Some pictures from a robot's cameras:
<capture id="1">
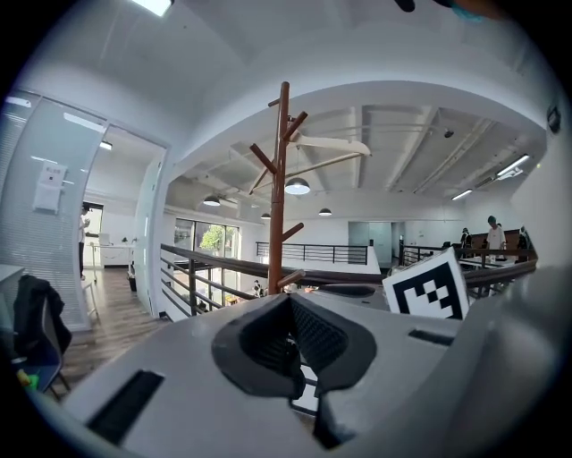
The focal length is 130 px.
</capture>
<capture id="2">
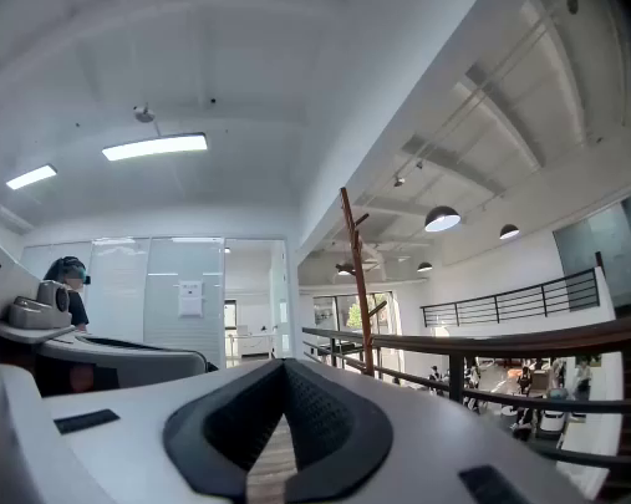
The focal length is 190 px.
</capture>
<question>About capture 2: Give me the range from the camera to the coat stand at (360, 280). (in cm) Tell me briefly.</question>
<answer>I'd estimate 75 centimetres.</answer>
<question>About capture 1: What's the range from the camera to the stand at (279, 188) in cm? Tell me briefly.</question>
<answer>I'd say 33 centimetres.</answer>
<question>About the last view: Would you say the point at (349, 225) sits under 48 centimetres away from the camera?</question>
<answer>no</answer>
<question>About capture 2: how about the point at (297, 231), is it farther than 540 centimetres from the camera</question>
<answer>no</answer>
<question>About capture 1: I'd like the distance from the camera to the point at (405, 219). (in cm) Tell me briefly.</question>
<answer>Around 454 centimetres.</answer>
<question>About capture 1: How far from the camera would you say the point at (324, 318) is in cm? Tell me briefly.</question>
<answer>Looks like 7 centimetres.</answer>
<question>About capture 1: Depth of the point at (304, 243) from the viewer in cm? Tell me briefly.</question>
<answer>592 centimetres from the camera.</answer>
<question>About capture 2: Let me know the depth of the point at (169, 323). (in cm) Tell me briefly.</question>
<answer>About 188 centimetres from the camera.</answer>
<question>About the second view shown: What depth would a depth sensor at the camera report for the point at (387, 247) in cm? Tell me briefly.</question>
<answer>It's about 555 centimetres away.</answer>
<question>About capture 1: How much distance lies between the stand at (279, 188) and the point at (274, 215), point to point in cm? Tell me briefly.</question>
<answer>Around 7 centimetres.</answer>
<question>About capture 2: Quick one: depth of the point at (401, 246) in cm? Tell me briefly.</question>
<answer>The point at (401, 246) sits about 571 centimetres away.</answer>
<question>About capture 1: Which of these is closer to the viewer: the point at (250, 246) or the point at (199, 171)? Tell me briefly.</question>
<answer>The nearer one is the point at (199, 171).</answer>
